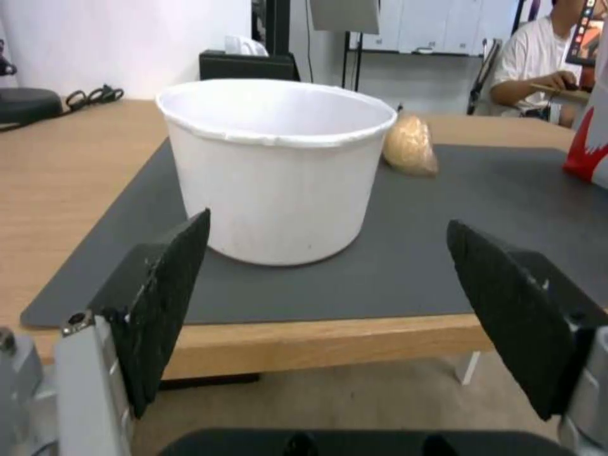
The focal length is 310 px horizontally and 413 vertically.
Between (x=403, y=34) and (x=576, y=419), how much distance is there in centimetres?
317.9

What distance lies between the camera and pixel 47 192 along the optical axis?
1.200ft

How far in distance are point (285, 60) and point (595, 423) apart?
2.284 feet

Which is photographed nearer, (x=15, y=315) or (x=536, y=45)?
(x=15, y=315)

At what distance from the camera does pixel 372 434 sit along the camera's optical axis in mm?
50

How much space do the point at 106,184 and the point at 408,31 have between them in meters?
3.011

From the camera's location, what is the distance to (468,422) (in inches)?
43.21

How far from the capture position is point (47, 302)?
0.753ft

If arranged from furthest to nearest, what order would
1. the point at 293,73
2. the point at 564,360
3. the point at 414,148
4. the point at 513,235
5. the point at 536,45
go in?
1. the point at 536,45
2. the point at 293,73
3. the point at 414,148
4. the point at 513,235
5. the point at 564,360

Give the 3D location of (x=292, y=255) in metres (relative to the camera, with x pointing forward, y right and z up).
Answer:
(0.282, -0.009, -0.017)

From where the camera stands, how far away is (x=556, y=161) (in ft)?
1.937

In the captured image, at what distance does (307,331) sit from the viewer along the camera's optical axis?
233mm

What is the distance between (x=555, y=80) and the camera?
163.6cm

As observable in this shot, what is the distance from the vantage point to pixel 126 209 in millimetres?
341

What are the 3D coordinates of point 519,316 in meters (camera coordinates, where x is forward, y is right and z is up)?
(0.086, 0.061, -0.018)

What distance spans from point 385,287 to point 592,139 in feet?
1.588

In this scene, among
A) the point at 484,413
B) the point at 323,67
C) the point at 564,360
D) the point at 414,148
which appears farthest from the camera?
the point at 323,67

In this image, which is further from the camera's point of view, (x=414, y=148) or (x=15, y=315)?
(x=414, y=148)

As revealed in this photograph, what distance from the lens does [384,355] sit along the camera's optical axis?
0.247 meters

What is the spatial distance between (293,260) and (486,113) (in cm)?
225.1

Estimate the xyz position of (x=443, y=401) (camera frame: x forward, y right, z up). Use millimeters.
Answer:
(1154, 531, -483)

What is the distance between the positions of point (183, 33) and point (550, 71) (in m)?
2.181
